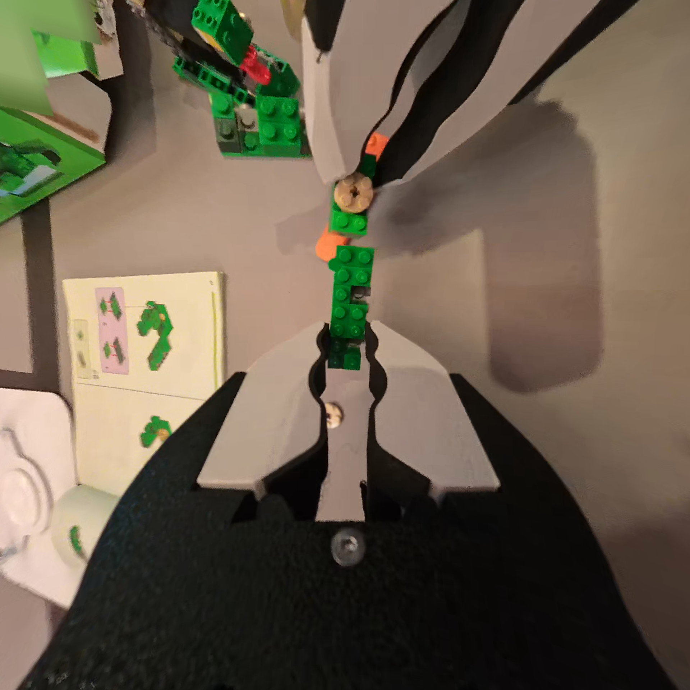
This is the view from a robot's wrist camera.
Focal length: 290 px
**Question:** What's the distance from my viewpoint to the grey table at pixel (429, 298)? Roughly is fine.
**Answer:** 6 in

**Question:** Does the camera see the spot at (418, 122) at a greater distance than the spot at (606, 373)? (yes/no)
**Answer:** no

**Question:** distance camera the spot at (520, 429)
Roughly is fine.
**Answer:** 6 in

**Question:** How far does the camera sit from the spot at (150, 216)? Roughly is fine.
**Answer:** 9 in

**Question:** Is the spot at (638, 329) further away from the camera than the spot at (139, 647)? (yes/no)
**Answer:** yes

